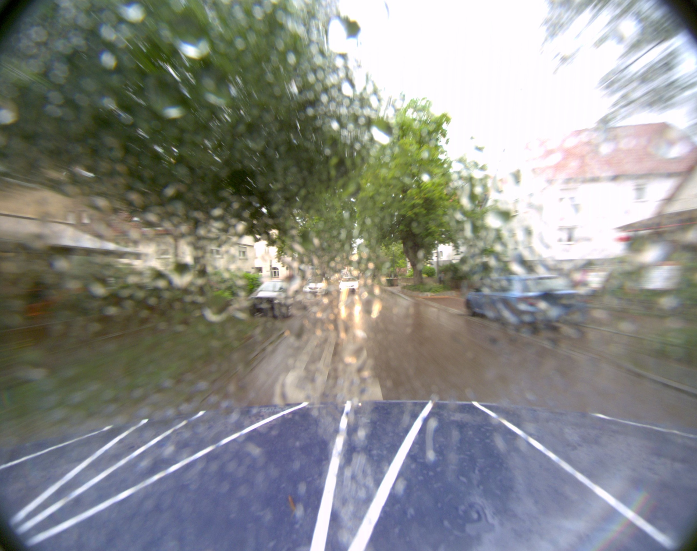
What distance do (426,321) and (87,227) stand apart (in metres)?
26.5

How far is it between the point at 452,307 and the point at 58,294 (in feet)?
49.3

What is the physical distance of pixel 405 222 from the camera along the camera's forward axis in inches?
568

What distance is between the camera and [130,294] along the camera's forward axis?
24.4 feet

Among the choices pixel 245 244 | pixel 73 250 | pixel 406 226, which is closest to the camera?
pixel 73 250

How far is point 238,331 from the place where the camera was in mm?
6015

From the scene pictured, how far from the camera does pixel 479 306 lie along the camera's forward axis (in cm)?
816

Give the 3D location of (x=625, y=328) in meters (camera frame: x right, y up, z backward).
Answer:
(7.28, -1.32, -6.48)

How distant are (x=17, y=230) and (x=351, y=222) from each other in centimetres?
1856

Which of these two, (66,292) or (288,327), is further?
(66,292)

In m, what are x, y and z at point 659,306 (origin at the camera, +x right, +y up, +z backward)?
(8.66, -0.80, -6.85)

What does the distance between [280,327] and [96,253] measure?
5689mm

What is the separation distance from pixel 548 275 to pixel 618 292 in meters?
8.36

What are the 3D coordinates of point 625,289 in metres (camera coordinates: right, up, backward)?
(9.50, -0.40, -8.43)

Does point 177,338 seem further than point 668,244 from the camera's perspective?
No

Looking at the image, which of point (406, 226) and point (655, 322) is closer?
point (655, 322)

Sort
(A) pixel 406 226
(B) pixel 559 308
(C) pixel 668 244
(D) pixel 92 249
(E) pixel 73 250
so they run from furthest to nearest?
(A) pixel 406 226
(C) pixel 668 244
(D) pixel 92 249
(E) pixel 73 250
(B) pixel 559 308

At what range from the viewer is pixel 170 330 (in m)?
7.54

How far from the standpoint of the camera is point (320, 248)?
88.9 feet

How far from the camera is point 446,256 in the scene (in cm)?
3389

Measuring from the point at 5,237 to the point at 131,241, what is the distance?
15301 mm

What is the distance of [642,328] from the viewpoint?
642 centimetres

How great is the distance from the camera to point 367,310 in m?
11.5
